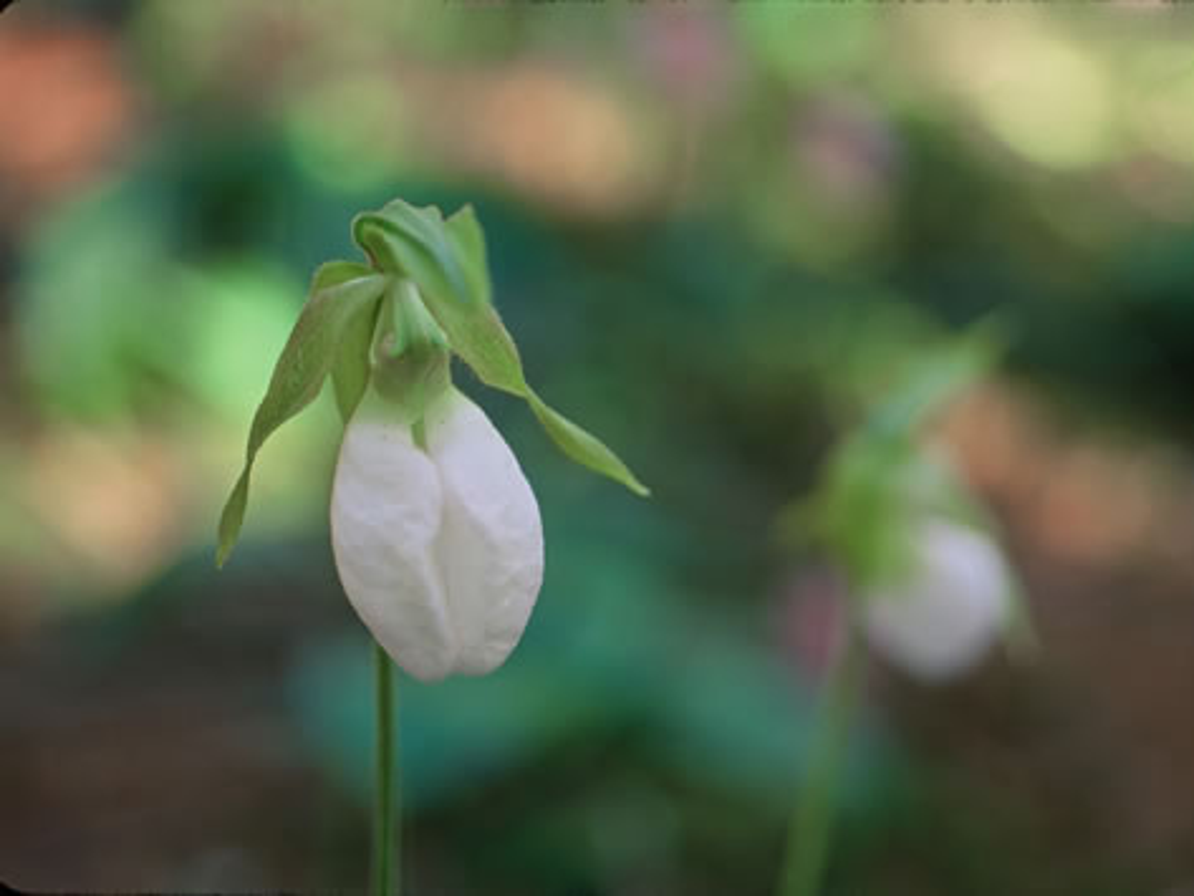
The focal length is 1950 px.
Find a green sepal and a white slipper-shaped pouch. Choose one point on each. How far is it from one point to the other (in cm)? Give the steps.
Green sepal: at (301, 372), depth ≈ 32.4 cm
White slipper-shaped pouch: at (435, 536), depth ≈ 33.3 cm
Gap across the image ≈ 3.5 cm
Depth gap = 33.3 − 32.4 = 0.9 cm
Straight-line distance = √(gap across the image² + depth gap²) = √(3.5² + 0.9²) = 3.6 cm
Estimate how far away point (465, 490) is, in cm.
33.2
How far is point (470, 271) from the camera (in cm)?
31.1
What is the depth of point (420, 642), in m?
0.316
